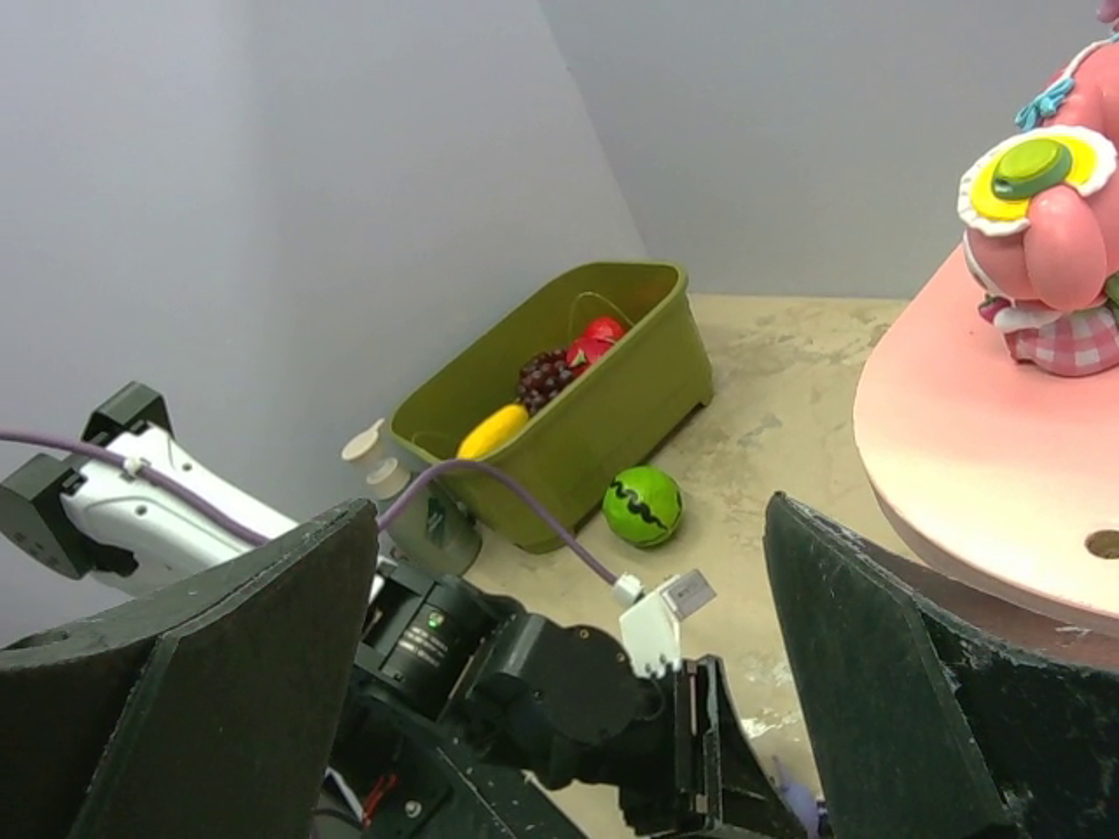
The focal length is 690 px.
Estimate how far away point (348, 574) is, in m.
0.13
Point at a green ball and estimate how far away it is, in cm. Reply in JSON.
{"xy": [642, 506], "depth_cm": 68.7}
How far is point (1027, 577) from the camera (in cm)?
14.7
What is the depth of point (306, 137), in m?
0.81
